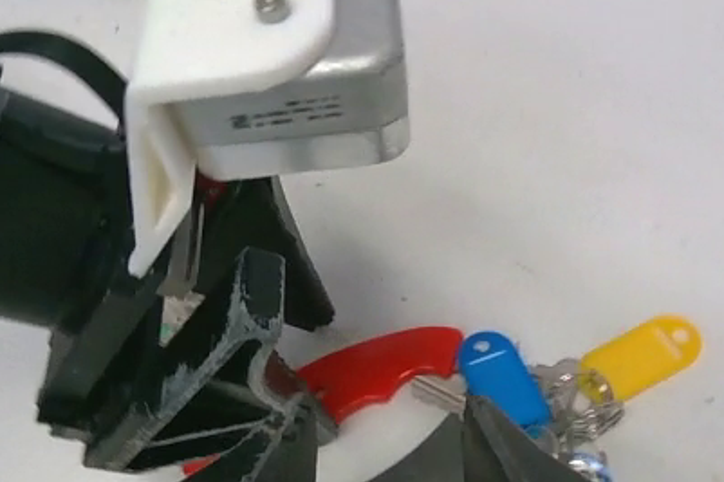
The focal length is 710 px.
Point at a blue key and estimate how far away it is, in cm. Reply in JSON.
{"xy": [491, 367], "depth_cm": 25.6}
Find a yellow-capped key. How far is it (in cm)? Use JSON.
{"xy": [659, 345], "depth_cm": 25.6}
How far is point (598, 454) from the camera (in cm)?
24.3
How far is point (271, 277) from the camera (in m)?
0.16
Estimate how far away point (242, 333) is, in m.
0.15
